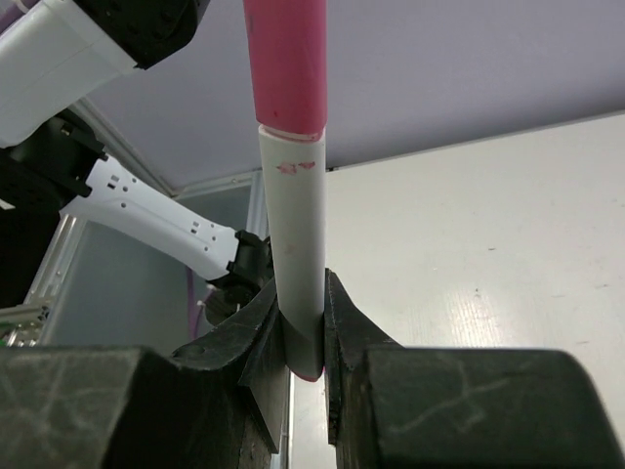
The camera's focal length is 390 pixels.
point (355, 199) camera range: 0.702 m.
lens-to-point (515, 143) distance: 0.669 m.
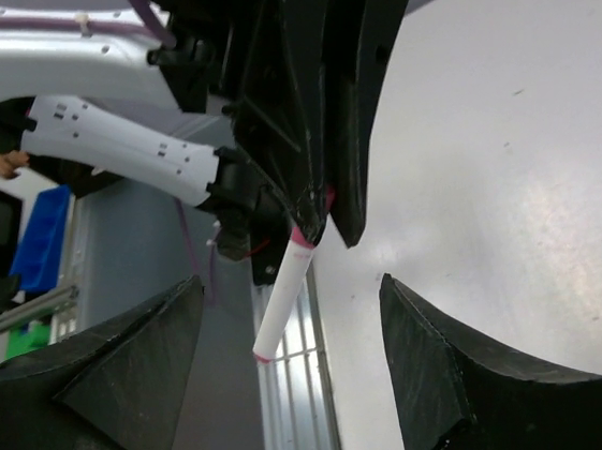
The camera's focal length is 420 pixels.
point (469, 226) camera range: 0.484 m.
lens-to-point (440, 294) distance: 0.473 m.
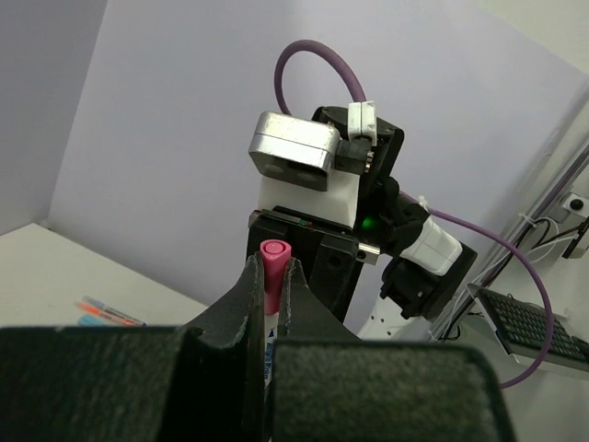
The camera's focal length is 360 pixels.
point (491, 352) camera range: 0.922 m.
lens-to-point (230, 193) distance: 0.854 m.
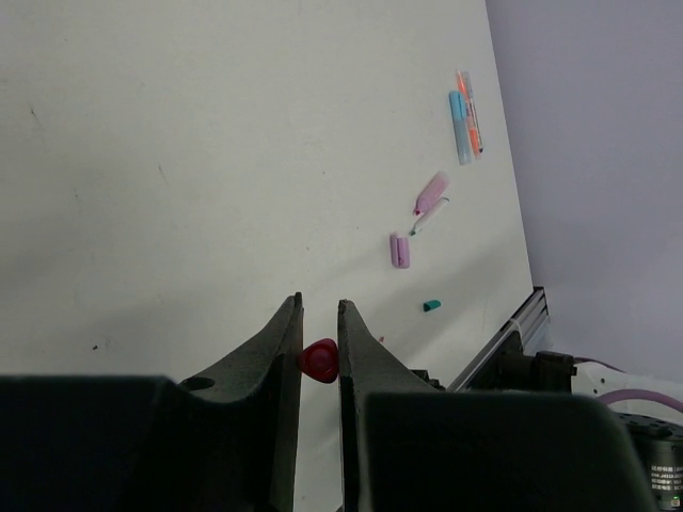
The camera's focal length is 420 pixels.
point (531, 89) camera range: 0.829 m.
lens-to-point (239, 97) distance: 0.385 m.
